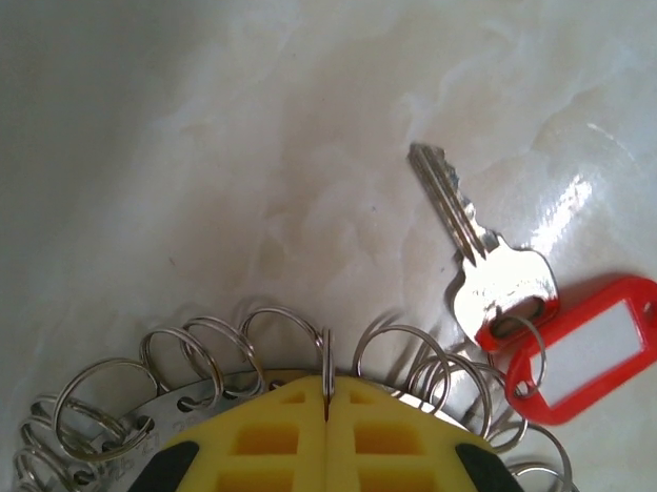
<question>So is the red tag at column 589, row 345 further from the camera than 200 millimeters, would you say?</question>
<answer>no</answer>
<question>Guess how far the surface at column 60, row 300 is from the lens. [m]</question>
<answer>about 0.098 meters</answer>
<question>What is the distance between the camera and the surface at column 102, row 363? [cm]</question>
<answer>about 10.1 centimeters</answer>
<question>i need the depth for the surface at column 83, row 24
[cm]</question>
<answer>about 8.8 centimeters</answer>
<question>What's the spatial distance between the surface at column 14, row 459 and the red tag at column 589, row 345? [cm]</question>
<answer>about 14.6 centimeters</answer>
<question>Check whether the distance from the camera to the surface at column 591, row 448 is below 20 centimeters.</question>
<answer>yes</answer>
